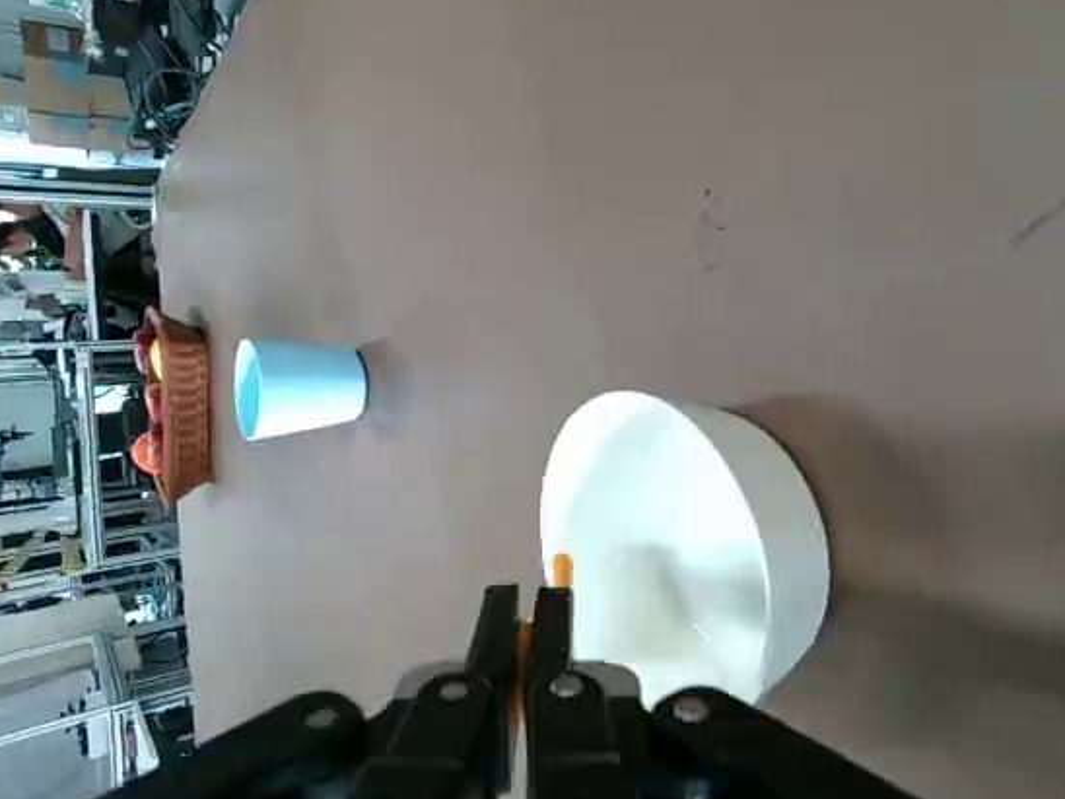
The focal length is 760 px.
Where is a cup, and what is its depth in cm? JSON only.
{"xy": [290, 385], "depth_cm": 54.0}
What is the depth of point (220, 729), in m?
1.196
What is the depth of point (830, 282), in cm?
24.5
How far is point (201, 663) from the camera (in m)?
1.327
